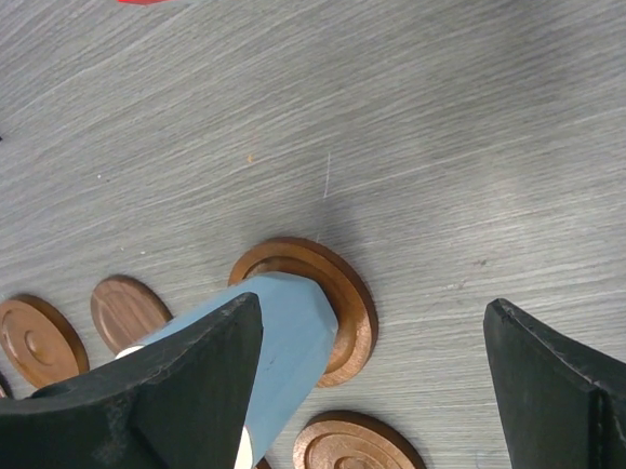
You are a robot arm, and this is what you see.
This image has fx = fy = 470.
Question: Suppose you drive the end effector forward by 0.9 centimeters. Would you still come up short of the brown coaster at [357, 459]? (yes/no)
Answer: yes

Question: Do I correct left or right to get aligned with the brown coaster at [357, 459]?
Answer: With respect to the fingers, the brown coaster at [357, 459] is located on the left.

